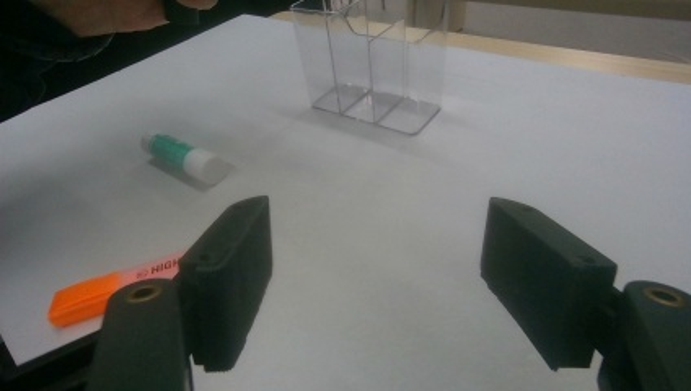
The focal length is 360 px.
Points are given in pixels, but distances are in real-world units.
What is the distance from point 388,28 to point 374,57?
4.2 cm

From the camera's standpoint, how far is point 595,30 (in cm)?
195.3

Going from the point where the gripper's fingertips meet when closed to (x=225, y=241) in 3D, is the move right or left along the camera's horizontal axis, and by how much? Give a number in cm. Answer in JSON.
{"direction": "left", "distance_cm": 3.4}

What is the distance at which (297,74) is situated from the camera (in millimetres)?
444

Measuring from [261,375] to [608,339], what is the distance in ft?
0.552

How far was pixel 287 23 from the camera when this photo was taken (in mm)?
585

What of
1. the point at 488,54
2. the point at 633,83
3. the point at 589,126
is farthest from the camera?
the point at 488,54

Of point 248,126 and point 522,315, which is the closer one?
point 522,315

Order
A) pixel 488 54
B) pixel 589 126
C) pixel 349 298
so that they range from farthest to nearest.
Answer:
1. pixel 488 54
2. pixel 589 126
3. pixel 349 298

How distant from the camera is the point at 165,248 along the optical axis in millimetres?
260

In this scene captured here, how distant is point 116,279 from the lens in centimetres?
22.6

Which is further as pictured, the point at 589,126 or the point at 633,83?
the point at 633,83

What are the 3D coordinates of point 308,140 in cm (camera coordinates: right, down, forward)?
(-3.4, -5.2, 33.7)

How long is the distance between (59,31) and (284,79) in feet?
0.761

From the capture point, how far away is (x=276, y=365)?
19.0 cm

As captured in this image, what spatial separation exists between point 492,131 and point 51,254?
374mm

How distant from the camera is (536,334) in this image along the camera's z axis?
0.077 meters

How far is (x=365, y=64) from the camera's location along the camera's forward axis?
0.301m

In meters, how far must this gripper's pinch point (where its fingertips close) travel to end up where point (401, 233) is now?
0.137

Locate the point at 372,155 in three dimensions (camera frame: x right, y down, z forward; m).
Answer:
(0.024, -0.035, 0.311)

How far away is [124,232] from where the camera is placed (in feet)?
0.908

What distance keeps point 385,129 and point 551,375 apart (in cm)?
23.3

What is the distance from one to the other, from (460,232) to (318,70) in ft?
0.671

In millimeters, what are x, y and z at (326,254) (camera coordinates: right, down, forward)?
(-12, 40, 239)

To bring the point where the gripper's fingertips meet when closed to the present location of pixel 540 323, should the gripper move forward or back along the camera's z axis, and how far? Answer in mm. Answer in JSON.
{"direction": "back", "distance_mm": 37}

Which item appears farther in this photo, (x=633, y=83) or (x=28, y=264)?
(x=633, y=83)

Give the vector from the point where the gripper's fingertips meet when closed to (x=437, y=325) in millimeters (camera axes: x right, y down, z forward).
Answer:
(42, 65, 83)
